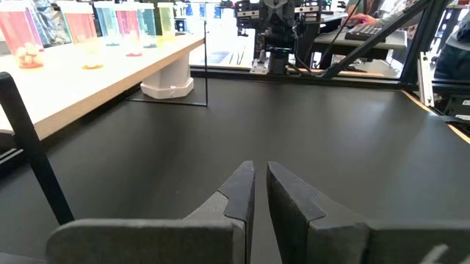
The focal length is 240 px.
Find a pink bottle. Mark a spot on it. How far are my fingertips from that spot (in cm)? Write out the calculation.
Where the fingertips would meet: pixel (259, 175), depth ~ 11.0 cm
Pink bottle: pixel (129, 32), depth ~ 30.0 cm
Ahead = object depth - fingertip depth = 30.0 - 11.0 = 19.0 cm
Right of the fingertips ~ -14.7 cm
Down from the fingertips ~ -14.9 cm
Total distance = sqrt(ahead**2 + right**2 + down**2) = sqrt(19.0**2 + (-14.7)**2 + (-14.9)**2) = 28.3 cm
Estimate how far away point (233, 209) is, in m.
0.064
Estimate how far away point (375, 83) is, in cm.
66.5
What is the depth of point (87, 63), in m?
0.251
